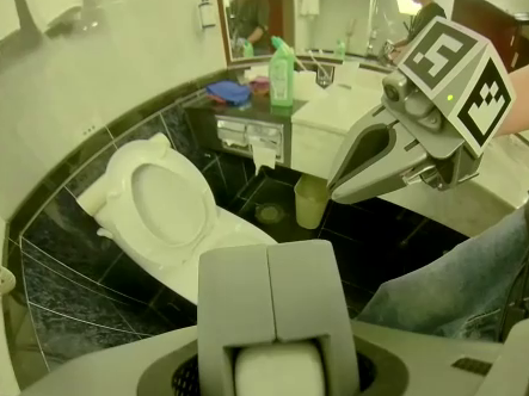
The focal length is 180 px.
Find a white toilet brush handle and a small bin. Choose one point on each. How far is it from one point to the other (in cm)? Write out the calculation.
White toilet brush handle: at (277, 388), depth ≈ 5.9 cm
Small bin: at (309, 199), depth ≈ 96.0 cm
Gap in the image plane ≈ 29.8 cm
Depth gap = 96.0 − 5.9 = 90.1 cm
Distance = √(gap in the image plane² + depth gap²) = √(29.8² + 90.1²) = 94.9 cm
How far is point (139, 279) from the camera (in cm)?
82.2
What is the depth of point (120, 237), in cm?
50.0
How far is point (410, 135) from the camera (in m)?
0.13
